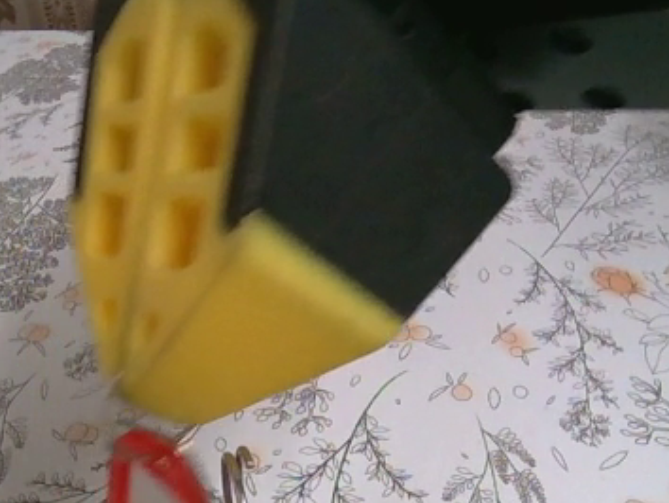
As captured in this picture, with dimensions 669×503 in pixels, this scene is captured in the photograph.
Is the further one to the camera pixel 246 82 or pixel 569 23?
pixel 569 23

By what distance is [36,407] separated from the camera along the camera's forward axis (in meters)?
0.28

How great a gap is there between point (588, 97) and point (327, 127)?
0.176ft

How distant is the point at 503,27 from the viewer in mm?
121

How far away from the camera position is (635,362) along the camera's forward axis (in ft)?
1.02

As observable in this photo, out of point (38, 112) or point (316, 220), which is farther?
point (38, 112)

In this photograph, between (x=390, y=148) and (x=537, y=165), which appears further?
(x=537, y=165)

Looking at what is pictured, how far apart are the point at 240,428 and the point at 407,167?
0.20 metres

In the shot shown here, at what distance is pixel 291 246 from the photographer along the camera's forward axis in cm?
9.4

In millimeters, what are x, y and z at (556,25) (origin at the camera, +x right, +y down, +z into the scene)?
(32, -33, 115)

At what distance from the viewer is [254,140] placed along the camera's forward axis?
0.293 ft

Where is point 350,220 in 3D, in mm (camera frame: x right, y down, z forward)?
(2, -4, 101)

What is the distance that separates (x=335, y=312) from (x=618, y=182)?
14.25 inches

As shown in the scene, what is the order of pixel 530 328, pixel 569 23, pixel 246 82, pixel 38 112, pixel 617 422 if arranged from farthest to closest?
pixel 38 112 > pixel 530 328 > pixel 617 422 > pixel 569 23 > pixel 246 82

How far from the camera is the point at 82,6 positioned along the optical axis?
2.275 feet

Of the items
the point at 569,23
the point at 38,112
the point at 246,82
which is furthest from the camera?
the point at 38,112

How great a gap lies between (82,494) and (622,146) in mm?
362

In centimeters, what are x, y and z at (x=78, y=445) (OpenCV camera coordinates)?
(-9.8, 7.4, 26.9)

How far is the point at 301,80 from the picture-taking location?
9.1cm

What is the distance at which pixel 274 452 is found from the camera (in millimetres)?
269

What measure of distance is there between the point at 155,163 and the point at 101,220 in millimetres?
18

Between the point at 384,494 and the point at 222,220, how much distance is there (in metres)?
0.19

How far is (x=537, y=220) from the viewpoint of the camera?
395mm
